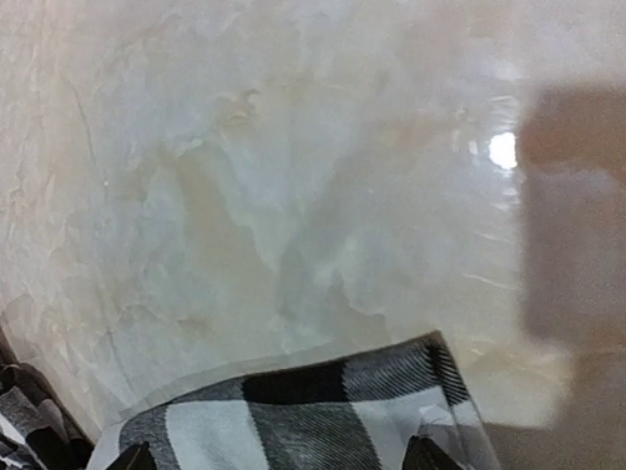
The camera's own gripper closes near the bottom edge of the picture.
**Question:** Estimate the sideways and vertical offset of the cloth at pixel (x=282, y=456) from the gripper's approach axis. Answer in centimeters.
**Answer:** 0.1 centimeters to the right, then 2.1 centimeters down

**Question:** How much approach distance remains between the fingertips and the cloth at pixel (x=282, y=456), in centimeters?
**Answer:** 1.9 centimeters

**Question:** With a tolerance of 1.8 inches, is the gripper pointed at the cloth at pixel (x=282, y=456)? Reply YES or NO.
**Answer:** YES

